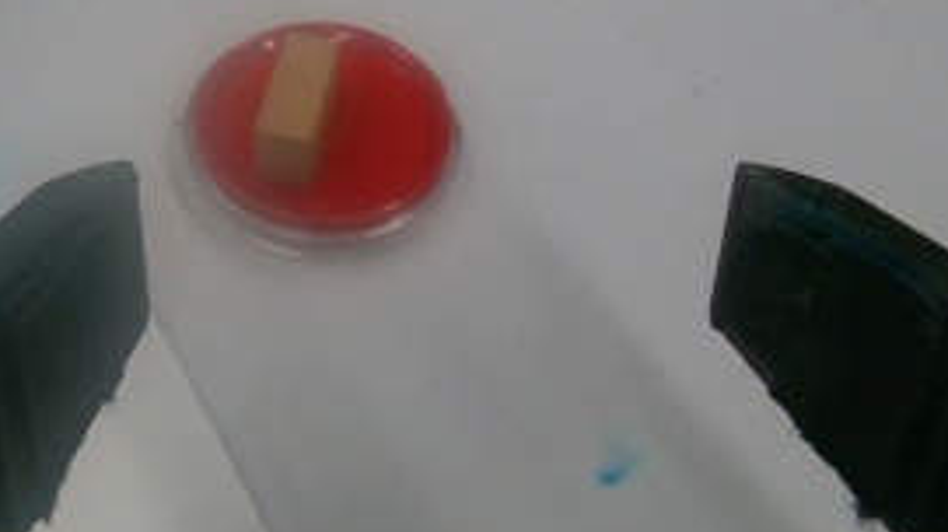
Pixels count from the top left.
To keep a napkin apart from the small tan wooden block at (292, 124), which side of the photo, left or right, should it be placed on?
right
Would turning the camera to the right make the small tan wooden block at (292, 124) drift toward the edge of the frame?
yes
